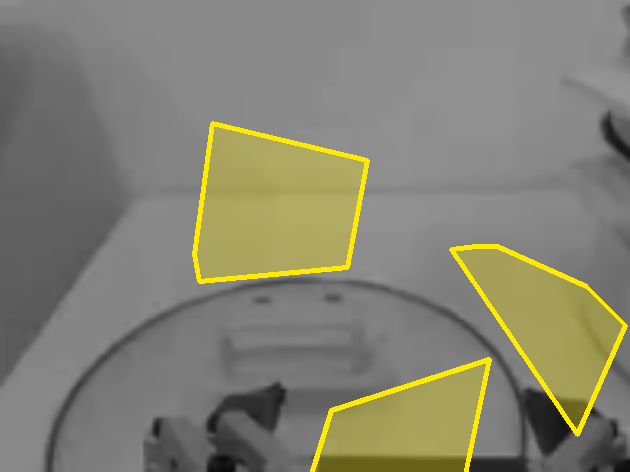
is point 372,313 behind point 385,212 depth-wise no
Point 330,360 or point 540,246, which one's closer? point 330,360
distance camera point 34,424 approximately 40 centimeters
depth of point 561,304 approximately 48 centimeters
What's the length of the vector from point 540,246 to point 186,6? approximately 41 centimeters
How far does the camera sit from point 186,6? approximately 61 centimeters
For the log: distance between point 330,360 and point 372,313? approximately 10 centimeters
